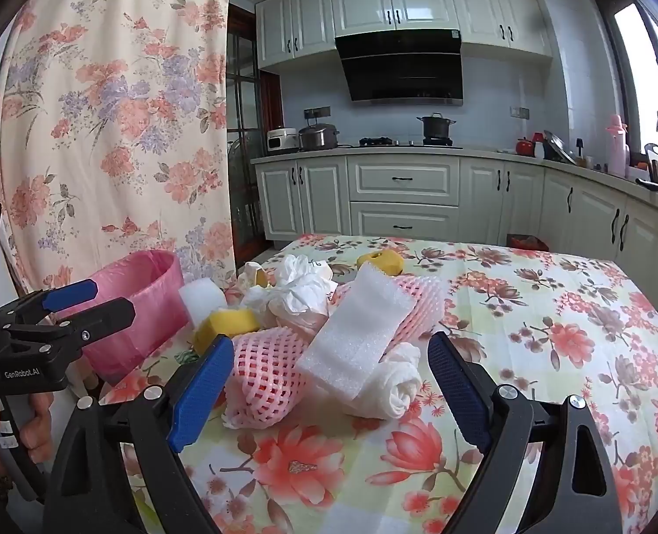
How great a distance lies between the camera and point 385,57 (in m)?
1.496

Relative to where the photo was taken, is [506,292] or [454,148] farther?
[454,148]

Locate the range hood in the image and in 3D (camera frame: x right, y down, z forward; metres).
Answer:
(402, 67), at (0.537, -1.471, 1.529)

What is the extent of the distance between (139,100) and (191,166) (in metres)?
0.253

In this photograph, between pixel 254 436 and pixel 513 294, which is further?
pixel 513 294

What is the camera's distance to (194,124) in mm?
616

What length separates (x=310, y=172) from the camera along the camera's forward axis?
1847mm

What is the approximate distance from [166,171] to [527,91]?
2.456m

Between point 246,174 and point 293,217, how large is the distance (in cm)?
67.4

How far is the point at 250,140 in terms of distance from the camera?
2189 mm

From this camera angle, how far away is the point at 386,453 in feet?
0.567

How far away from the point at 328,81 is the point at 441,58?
3.344 feet

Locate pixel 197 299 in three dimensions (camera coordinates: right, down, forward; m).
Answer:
(-0.163, 0.041, 0.305)

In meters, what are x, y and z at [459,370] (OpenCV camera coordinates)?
(0.046, 0.037, 0.083)

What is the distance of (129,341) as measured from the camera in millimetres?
283

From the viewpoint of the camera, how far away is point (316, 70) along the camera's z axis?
1.962 metres

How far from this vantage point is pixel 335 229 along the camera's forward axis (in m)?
1.969

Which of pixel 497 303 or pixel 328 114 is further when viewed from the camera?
pixel 328 114
